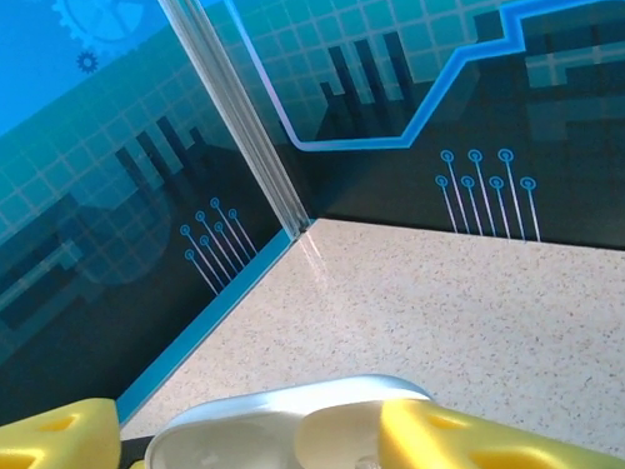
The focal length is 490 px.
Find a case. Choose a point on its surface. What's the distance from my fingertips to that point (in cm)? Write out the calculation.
Where the fingertips would meet: at (249, 423), depth ≈ 9.3 cm
Case: at (278, 462), depth ≈ 9.3 cm
Forward = object depth - fingertip depth = 9.3 - 9.3 = 0.0 cm
Right of the fingertips ≈ 0.6 cm
Down from the fingertips ≈ 0.7 cm
Total distance = √(forward² + right² + down²) = √(0.0² + 0.6² + 0.7²) = 0.9 cm
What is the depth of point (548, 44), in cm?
46.5
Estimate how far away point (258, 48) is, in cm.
73.4
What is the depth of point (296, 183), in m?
0.892
